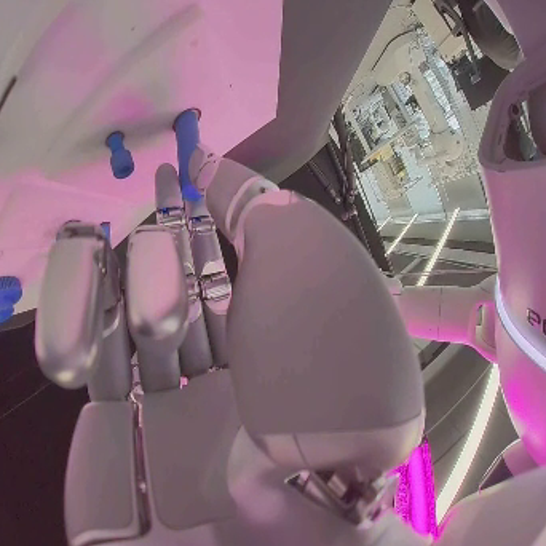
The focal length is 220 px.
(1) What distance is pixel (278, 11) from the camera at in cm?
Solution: Roughly 9 centimetres from the viewpoint.
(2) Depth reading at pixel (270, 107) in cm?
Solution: About 20 centimetres from the camera.
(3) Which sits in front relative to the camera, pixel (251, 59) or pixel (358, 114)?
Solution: Looks like pixel (251, 59).
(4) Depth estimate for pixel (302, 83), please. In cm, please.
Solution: The depth is 19 centimetres.
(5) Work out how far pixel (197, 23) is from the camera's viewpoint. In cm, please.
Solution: 7 centimetres from the camera.
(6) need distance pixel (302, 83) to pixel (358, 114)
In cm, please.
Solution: About 310 centimetres.
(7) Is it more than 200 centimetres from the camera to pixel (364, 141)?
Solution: yes
